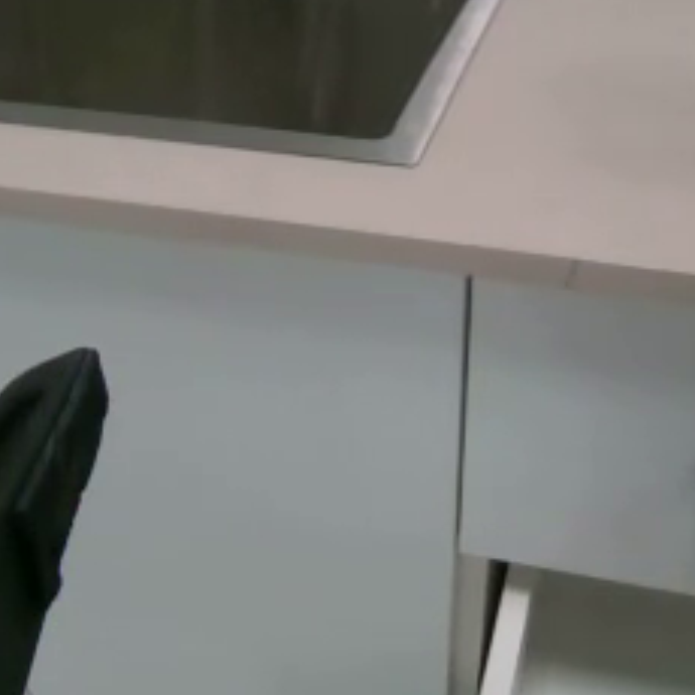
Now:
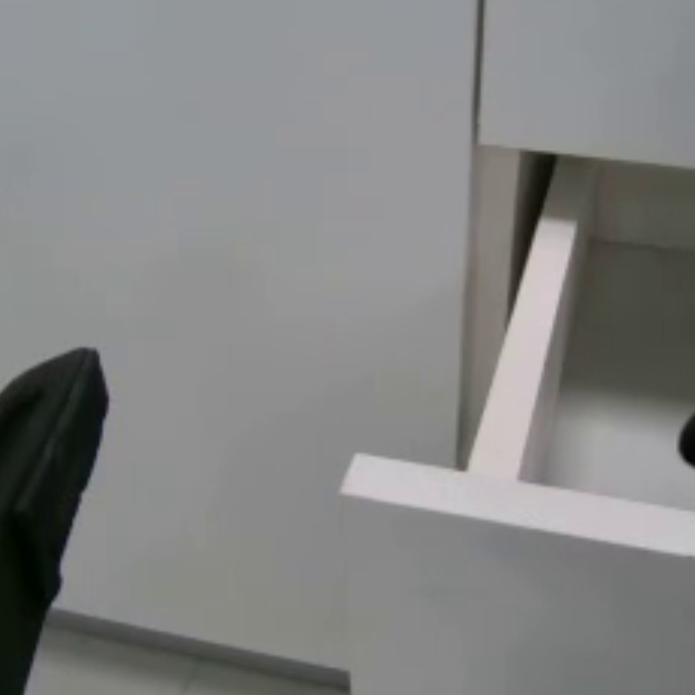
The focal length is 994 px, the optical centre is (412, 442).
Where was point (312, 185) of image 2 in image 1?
[340, 561]
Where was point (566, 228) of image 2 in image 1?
[523, 596]
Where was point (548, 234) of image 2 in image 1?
[511, 599]
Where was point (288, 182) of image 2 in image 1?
[322, 558]
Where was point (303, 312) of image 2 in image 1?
[331, 627]
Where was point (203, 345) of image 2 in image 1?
[255, 637]
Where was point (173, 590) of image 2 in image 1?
out of view
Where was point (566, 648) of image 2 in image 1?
out of view
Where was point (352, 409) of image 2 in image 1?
[365, 682]
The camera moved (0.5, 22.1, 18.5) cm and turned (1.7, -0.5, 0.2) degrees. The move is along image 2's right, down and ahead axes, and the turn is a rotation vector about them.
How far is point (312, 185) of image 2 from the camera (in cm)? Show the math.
Same point in image 1: (340, 561)
Lens distortion: small
With the camera's turn undone = (340, 561) rotated by (-1.7, 0.5, -0.2) degrees = (349, 591)
Parallax in y = 591 - 185 = 406 px
Pixels from centre = 591 - 442 = 149 px
Depth = (focal length * move down - pixels from centre * move ahead) / parallax = (994 * 22.1 - 149 * 18.5) / 406 = (21967.4 - 2756.5) / 406 = 19210.9 / 406 = 47.3 cm
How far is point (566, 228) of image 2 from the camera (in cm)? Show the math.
Same point in image 1: (523, 596)
Lens distortion: small
With the camera's turn undone = (523, 596) rotated by (-1.7, 0.5, -0.2) degrees = (533, 626)
Parallax in y = 626 - 228 = 398 px
Pixels from centre = 626 - 442 = 184 px
Depth = (focal length * move down - pixels from centre * move ahead) / parallax = (994 * 22.1 - 184 * 18.5) / 398 = (21967.4 - 3404) / 398 = 18563.4 / 398 = 46.6 cm
